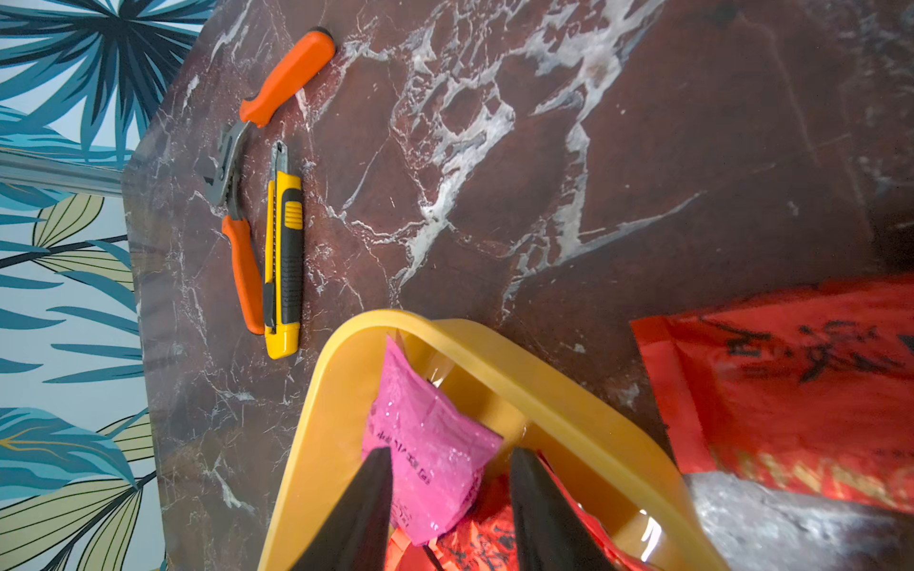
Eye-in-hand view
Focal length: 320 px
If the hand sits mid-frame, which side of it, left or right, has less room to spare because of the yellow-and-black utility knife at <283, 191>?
Left.
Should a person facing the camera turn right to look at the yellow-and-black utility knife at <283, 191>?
Yes.
